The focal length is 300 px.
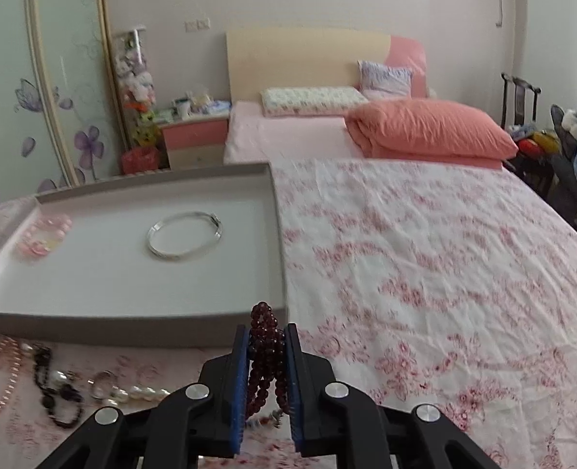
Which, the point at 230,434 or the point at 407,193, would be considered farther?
the point at 407,193

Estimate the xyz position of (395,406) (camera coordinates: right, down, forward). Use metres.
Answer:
(0.062, 0.094, 0.139)

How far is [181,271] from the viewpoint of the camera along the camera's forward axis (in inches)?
8.95

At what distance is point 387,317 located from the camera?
190 mm

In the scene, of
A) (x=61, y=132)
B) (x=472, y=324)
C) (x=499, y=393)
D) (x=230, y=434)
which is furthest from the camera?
(x=61, y=132)

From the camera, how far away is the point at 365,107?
120.6 cm

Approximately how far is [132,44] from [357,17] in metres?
1.58

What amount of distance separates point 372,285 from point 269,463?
0.14 meters

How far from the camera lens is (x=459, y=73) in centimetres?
199.4

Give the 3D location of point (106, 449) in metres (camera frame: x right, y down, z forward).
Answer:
(-0.039, 0.046, 0.043)

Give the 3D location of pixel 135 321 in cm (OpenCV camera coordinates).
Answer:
(-8.6, 4.8, 14.8)

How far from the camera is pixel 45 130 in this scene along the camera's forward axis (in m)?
1.08

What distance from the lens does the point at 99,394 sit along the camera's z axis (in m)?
0.14

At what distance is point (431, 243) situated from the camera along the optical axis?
0.846 feet

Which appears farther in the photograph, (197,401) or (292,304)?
(292,304)

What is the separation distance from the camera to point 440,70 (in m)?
1.99

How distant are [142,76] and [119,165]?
0.69m

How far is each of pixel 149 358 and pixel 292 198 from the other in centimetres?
21.8

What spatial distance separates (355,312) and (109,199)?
30.2 cm

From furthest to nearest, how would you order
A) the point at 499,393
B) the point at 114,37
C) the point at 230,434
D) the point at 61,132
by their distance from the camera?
1. the point at 114,37
2. the point at 61,132
3. the point at 499,393
4. the point at 230,434

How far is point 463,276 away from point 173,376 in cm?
23.5

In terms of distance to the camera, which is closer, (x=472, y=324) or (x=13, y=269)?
(x=472, y=324)

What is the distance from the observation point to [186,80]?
1.89 m
